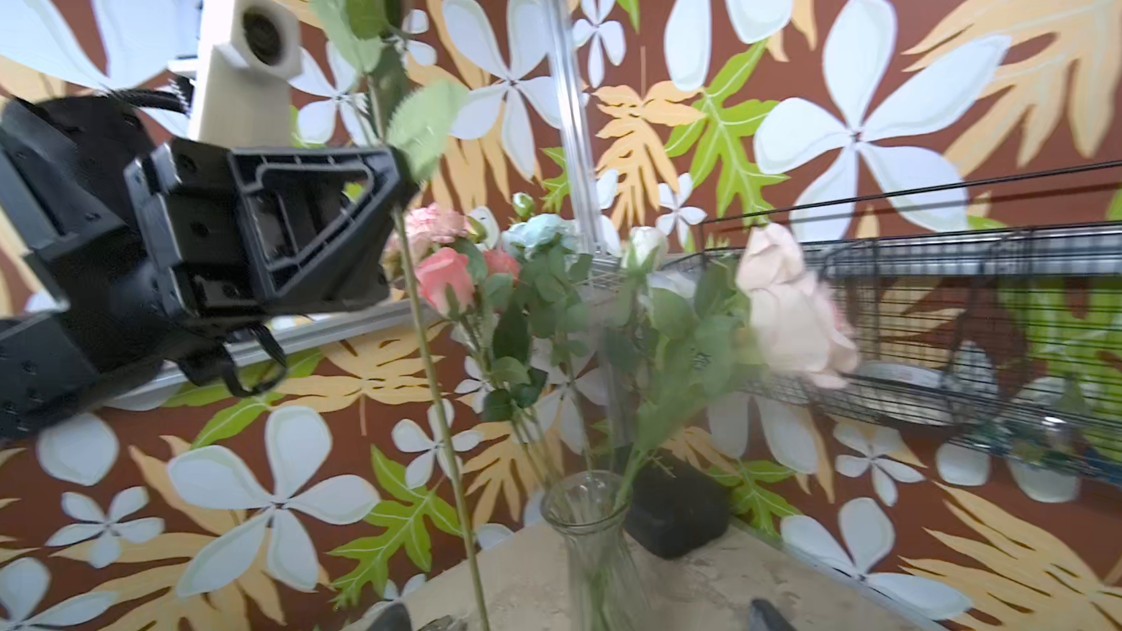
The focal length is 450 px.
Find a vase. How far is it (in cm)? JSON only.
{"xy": [614, 627], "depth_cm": 46.4}
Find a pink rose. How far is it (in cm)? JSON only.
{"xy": [444, 272], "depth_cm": 38.1}
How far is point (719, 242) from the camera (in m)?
0.628
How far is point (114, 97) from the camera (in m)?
0.230
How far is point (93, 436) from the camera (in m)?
0.534
